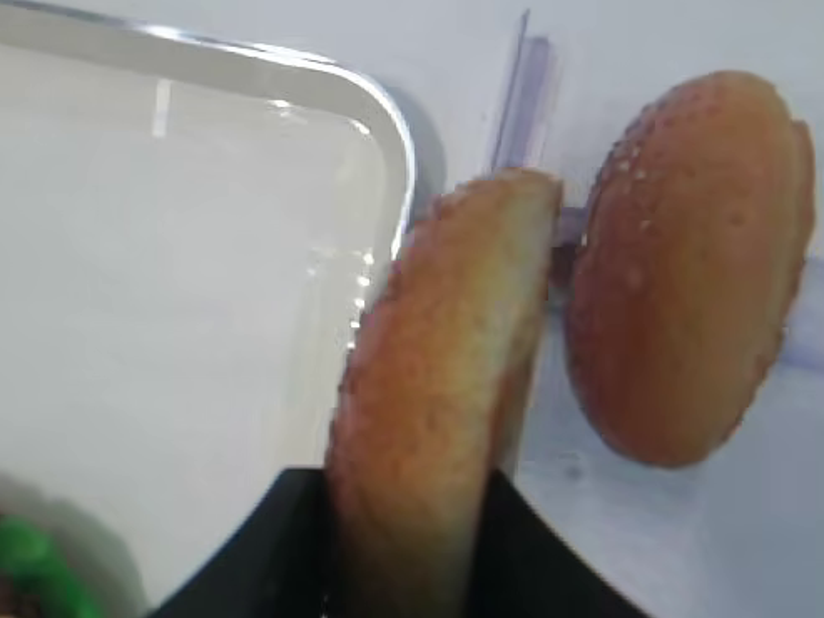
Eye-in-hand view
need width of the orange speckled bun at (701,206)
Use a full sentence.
The orange speckled bun at (701,206) has a width of 4.7 centimeters.
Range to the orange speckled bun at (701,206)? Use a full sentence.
From where the picture was taken, the orange speckled bun at (701,206) is about 16.0 centimeters away.
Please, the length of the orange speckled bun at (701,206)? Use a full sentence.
The object referred to as the orange speckled bun at (701,206) is roughly 8.6 centimeters long.
